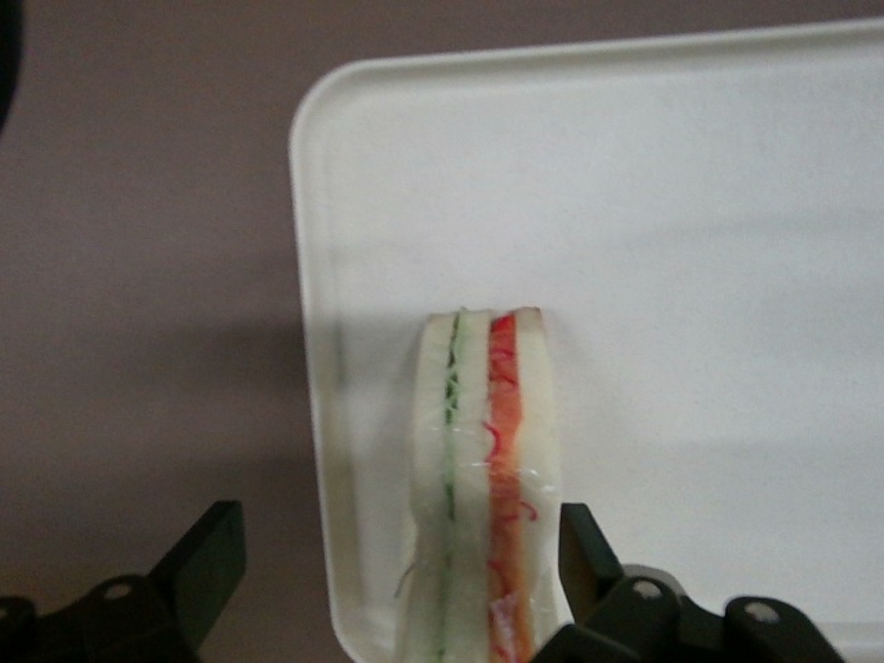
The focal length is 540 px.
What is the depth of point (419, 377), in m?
0.187
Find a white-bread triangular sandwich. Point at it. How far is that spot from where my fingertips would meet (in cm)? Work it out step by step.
Where the fingertips would meet: pixel (405, 510), depth ≈ 16.3 cm
White-bread triangular sandwich: pixel (485, 471), depth ≈ 15.8 cm
Forward = object depth - fingertip depth = 15.8 - 16.3 = -0.5 cm
Right of the fingertips ≈ 2.4 cm
Down from the fingertips ≈ -1.3 cm
Distance = √(forward² + right² + down²) = √((-0.5)² + 2.4² + (-1.3)²) = 2.8 cm
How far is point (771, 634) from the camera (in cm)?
9.0
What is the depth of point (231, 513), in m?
0.141
